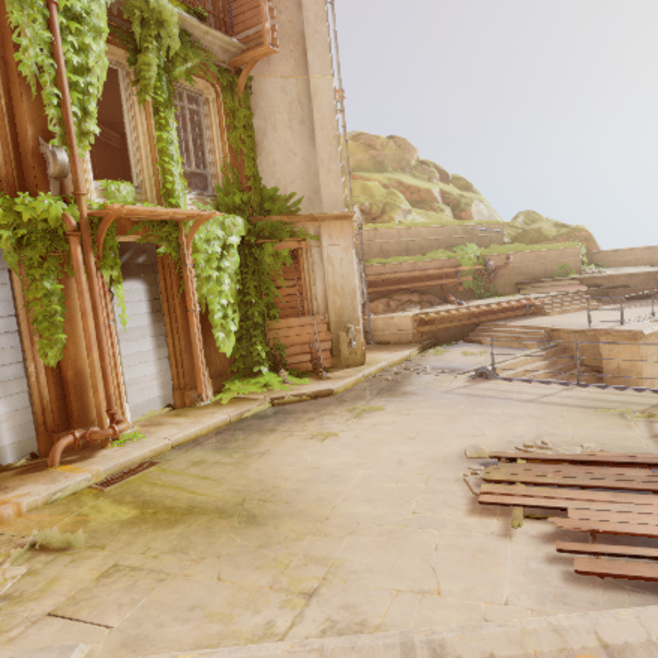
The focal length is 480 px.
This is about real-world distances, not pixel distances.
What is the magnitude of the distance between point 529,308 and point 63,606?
710 inches

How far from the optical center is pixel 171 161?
11367mm

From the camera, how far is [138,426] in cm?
1046

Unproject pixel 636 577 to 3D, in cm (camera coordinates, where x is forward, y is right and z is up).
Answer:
(412, 277, -223)

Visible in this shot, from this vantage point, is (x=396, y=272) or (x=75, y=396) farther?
(x=396, y=272)

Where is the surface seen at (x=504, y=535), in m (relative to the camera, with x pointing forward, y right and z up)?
(5.15, 1.94, -2.26)

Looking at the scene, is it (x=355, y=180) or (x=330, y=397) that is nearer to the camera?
(x=330, y=397)

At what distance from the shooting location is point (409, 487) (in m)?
6.56

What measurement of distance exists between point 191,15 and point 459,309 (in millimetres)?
12207

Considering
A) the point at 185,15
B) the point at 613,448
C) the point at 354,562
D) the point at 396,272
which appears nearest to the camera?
the point at 354,562

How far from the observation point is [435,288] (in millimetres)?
20419

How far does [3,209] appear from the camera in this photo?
337 inches

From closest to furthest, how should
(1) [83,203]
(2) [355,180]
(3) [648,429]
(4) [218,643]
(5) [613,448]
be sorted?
(4) [218,643] → (5) [613,448] → (3) [648,429] → (1) [83,203] → (2) [355,180]

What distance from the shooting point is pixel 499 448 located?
745 cm

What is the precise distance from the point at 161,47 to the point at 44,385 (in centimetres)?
775

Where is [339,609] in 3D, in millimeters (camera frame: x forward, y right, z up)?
(4420, 117, -2536)

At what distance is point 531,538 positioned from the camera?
502 centimetres

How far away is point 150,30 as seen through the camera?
10.6 meters

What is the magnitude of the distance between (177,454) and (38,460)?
244 cm

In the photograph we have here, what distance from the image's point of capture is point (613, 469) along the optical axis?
6.02 meters

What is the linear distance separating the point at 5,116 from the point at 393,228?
14667 millimetres

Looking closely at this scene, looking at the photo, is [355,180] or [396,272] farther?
[355,180]

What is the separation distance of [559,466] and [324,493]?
3246 mm
